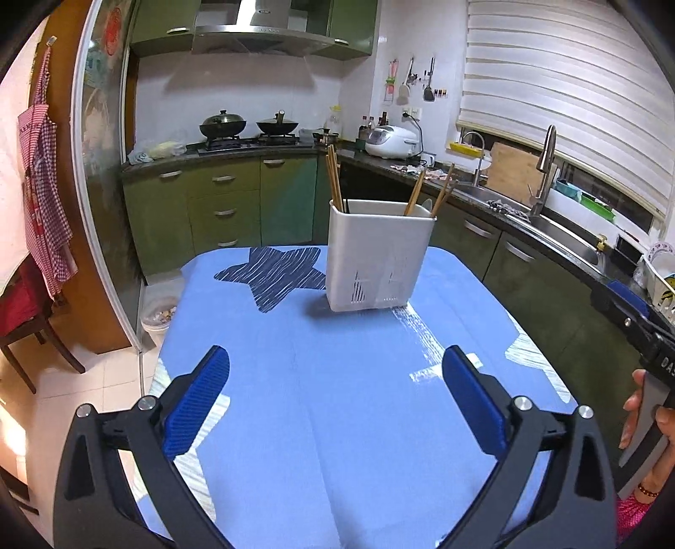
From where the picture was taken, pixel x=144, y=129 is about 1.27 m away.
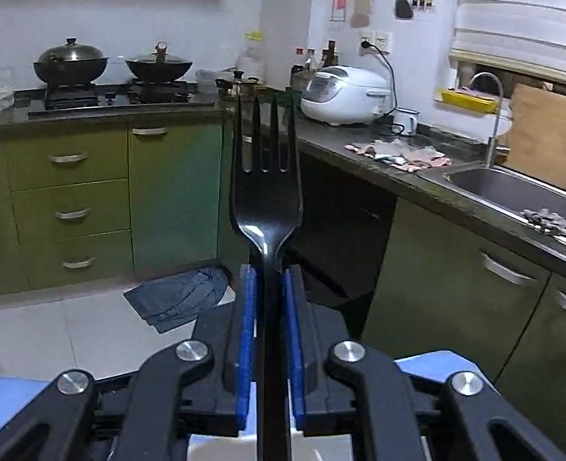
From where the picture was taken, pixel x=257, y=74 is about 1.94 m away.
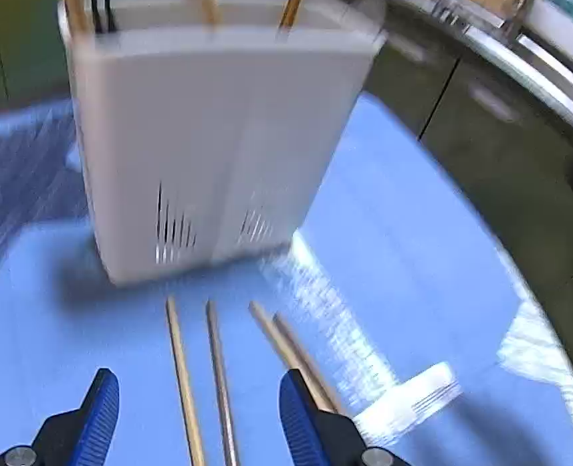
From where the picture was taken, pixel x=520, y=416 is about 0.25 m away.
